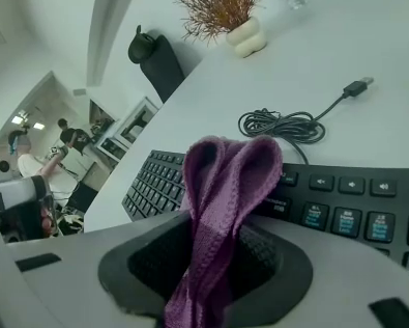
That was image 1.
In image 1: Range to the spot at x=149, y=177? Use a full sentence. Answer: The camera's distance to the spot at x=149, y=177 comes out to 0.261m.
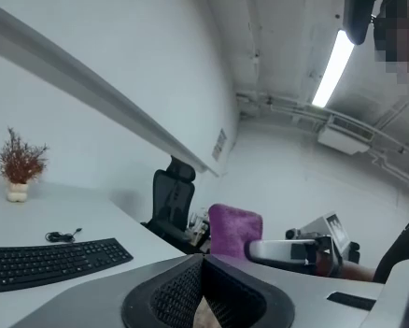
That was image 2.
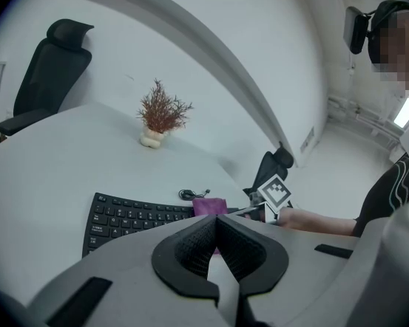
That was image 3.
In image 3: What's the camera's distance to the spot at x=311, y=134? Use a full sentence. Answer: The camera's distance to the spot at x=311, y=134 comes out to 1.674m.
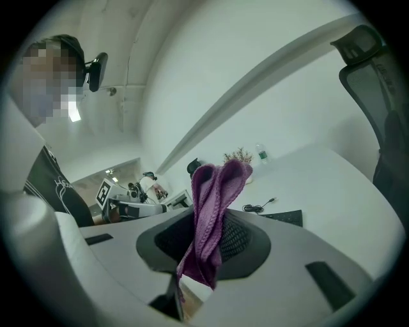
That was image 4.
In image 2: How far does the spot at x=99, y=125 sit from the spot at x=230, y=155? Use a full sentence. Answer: The straight-line distance between the spot at x=230, y=155 and the spot at x=99, y=125 is 2.767m.
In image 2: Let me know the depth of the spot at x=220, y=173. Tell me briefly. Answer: The spot at x=220, y=173 appears at a camera distance of 3.080m.
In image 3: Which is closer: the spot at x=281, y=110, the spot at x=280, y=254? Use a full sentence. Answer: Looking at the spot at x=281, y=110 and the spot at x=280, y=254, the camera sits closer to the spot at x=280, y=254.
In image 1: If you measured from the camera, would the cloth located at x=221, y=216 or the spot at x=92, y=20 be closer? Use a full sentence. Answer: Of the cloth located at x=221, y=216 and the spot at x=92, y=20, the shallower in depth is the cloth located at x=221, y=216.
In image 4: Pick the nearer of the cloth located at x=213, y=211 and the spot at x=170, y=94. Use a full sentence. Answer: Looking at the cloth located at x=213, y=211 and the spot at x=170, y=94, what sits nearer the lens is the cloth located at x=213, y=211.
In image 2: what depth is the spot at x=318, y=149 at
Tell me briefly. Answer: The camera depth at the spot at x=318, y=149 is 2.694m.
